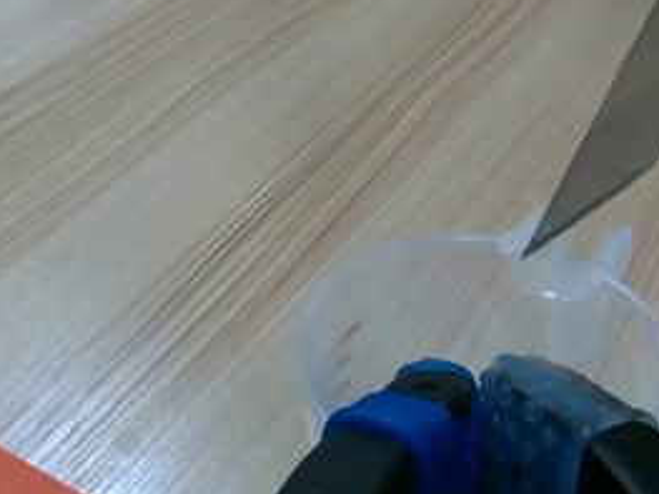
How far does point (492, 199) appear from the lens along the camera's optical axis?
43.2cm

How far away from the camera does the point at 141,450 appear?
0.319 metres

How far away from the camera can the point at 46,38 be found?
1.630 ft

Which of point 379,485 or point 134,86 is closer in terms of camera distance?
point 379,485

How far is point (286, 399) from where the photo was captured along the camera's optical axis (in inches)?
13.30

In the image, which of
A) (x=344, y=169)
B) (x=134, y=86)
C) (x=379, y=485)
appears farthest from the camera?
(x=134, y=86)

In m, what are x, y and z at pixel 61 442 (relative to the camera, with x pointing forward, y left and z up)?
(0.318, 0.086, -0.063)

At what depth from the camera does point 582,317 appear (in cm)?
27.3

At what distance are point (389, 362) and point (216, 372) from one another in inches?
3.31

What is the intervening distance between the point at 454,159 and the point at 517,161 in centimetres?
2.9

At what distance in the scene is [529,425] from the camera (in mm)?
106

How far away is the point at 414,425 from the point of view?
103mm

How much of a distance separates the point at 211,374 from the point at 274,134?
0.474 ft

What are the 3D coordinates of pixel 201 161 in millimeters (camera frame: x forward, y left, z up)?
(434, 54, 35)

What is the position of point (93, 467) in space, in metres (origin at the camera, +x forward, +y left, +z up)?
(0.312, 0.075, -0.070)

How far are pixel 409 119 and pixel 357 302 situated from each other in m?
0.216

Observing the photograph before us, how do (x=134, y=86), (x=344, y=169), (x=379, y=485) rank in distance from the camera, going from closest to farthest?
(x=379, y=485) < (x=344, y=169) < (x=134, y=86)

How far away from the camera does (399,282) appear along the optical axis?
0.278 meters

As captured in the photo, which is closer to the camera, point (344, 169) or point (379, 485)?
point (379, 485)

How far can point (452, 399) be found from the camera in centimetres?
11.0

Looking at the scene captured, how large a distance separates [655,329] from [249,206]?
20.1 centimetres

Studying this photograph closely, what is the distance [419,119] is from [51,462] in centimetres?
24.3
